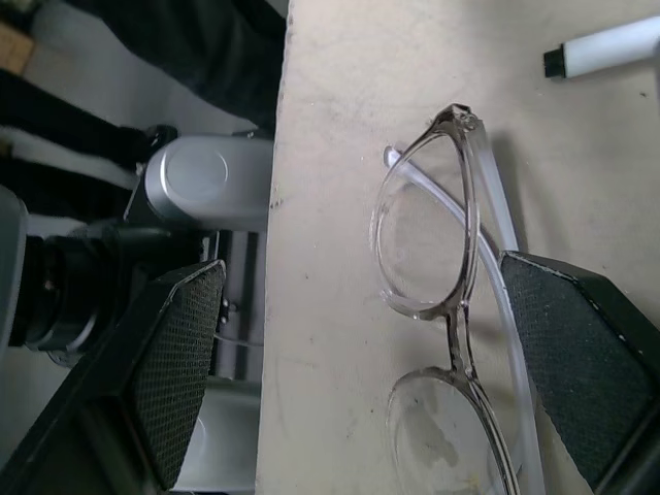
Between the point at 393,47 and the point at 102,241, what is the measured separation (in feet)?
0.809

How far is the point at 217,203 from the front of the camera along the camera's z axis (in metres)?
0.343

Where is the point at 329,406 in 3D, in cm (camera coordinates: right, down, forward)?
(0.2, 5.5, 14.2)

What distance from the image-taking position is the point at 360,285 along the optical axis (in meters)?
0.145

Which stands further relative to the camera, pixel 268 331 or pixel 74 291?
pixel 74 291

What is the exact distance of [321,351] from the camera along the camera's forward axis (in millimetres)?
148

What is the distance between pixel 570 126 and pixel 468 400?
7.8 cm

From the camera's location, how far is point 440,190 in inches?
4.68

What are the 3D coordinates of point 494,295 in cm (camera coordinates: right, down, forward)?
(4.8, 1.3, 11.4)

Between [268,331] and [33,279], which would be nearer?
[268,331]

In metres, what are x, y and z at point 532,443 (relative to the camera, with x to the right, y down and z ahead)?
(0.050, 0.047, 0.097)

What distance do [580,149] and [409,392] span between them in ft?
0.266

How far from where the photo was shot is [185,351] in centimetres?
7.6

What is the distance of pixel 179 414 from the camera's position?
0.073 metres

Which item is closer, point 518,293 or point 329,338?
point 518,293

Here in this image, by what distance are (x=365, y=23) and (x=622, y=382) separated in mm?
154

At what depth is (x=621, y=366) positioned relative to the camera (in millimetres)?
62

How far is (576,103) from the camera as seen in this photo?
0.358 feet

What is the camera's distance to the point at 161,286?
0.253 feet

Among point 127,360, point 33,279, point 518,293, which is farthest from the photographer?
point 33,279

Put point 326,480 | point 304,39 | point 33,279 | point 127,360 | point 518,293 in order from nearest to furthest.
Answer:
point 127,360 → point 518,293 → point 326,480 → point 304,39 → point 33,279

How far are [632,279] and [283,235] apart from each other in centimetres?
11.4

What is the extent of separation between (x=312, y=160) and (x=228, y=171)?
201 mm
